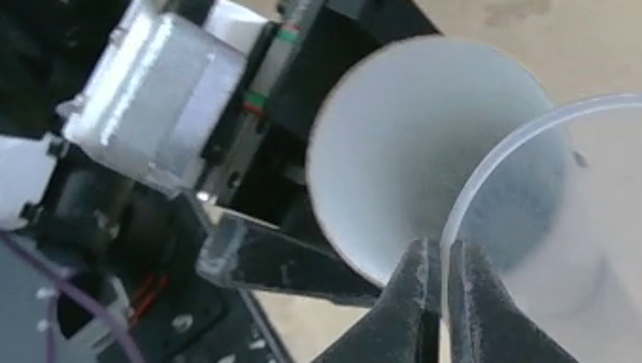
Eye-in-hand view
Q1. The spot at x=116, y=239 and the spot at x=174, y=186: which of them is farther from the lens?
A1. spot at x=116, y=239

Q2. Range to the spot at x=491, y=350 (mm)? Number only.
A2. 90

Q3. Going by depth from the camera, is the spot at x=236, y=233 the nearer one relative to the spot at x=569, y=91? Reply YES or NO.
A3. YES.

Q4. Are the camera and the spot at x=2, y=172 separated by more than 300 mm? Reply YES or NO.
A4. YES.

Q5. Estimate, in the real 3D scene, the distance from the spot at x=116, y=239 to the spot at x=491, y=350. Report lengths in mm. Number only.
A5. 593

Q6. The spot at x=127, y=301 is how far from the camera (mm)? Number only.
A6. 703

